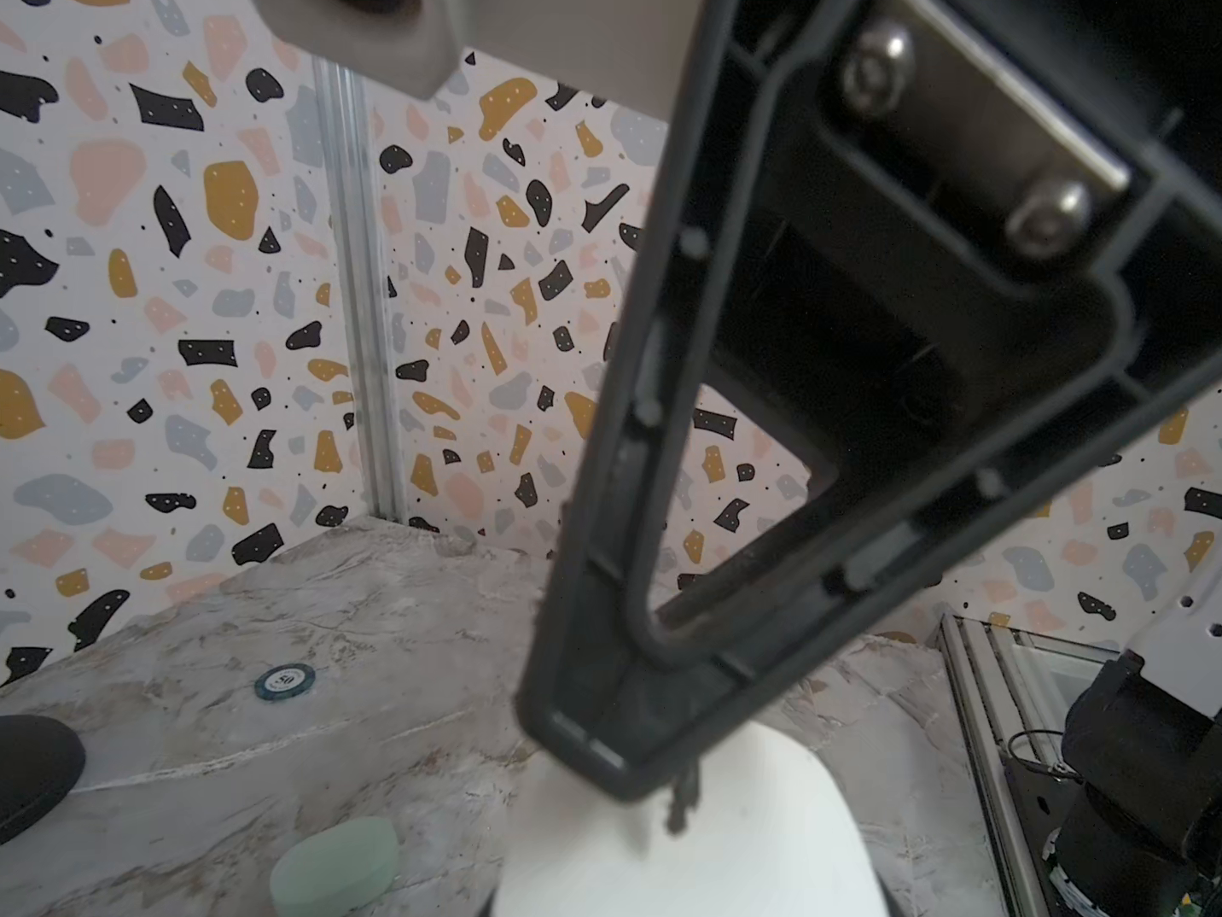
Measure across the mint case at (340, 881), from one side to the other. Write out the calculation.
True size ≈ 4.5 cm
Edge pixels: (316, 833), (355, 909)
Size in the image = √((355 - 316)² + (909 - 833)²) = 85 px
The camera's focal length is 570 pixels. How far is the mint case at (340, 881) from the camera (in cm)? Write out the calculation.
Distance = focal length × true size / size in the image = 570 × 4.5 / 85 = 30.2 cm
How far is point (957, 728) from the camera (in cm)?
49.2
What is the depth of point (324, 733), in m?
0.41
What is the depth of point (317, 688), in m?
0.45
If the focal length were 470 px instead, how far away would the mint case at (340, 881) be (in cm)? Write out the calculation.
Distance = focal length × true size / size in the image = 470 × 4.5 / 85 = 24.9 cm
